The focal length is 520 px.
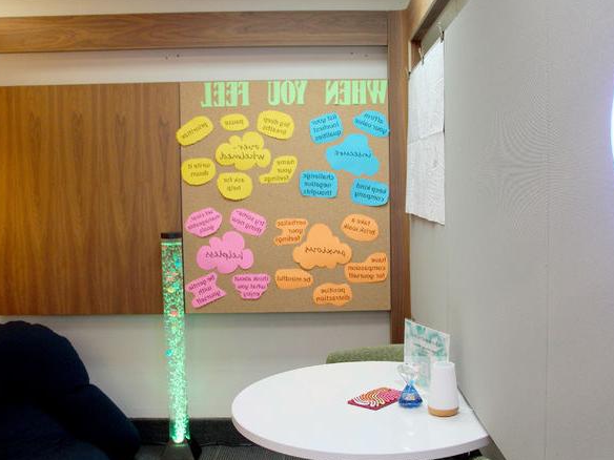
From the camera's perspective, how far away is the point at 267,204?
2.92 metres

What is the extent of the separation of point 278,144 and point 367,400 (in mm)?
1596

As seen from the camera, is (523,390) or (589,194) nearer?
(589,194)

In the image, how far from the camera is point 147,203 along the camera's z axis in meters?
2.95

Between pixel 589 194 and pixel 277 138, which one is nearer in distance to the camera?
pixel 589 194

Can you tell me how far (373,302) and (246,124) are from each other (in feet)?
4.07

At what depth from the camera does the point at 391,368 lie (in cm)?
215

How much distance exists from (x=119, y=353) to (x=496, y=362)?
2.39 m

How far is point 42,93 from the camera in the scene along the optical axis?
2952mm

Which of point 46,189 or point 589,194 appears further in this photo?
point 46,189

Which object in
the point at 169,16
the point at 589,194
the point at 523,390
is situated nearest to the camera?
the point at 589,194

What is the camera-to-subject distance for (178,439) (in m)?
2.85

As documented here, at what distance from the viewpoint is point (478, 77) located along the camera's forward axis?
1496mm

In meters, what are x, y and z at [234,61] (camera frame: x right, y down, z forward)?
(-0.41, -0.97, 2.97)

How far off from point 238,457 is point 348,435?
158cm

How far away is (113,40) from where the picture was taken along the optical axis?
9.53 ft

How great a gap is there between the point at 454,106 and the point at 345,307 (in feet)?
4.84

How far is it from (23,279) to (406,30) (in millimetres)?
2579

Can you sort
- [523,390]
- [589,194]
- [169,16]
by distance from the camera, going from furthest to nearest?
[169,16] → [523,390] → [589,194]

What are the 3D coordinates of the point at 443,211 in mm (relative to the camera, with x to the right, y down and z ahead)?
(527, -71, 1977)

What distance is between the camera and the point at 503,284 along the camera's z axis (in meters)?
1.35

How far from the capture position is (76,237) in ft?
9.82

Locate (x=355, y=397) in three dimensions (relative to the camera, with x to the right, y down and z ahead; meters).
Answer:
(0.17, 0.59, 1.82)
